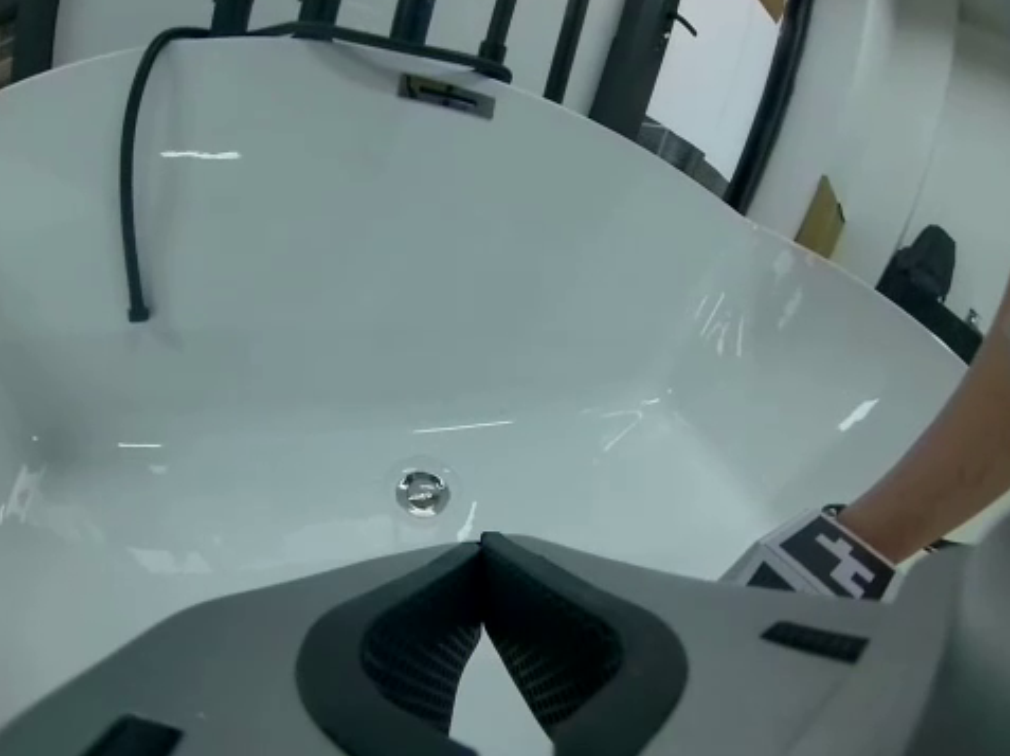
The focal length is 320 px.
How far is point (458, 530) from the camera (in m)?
0.351
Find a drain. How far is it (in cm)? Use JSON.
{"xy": [418, 492], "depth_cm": 36.9}
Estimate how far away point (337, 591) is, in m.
0.069
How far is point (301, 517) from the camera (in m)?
0.304
